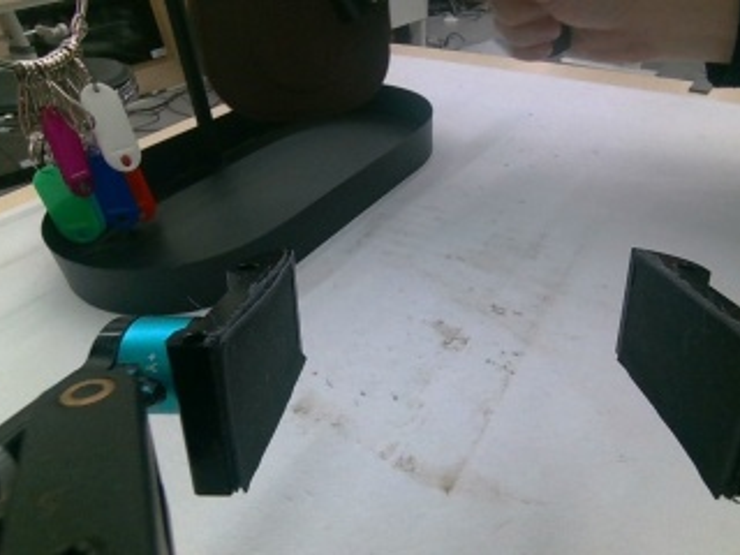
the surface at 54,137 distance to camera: 27.4 cm
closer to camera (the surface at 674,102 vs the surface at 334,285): the surface at 334,285
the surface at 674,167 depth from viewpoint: 35.4 cm
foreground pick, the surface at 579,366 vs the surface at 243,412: the surface at 243,412
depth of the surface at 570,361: 21.9 cm
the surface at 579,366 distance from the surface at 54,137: 28.5 cm
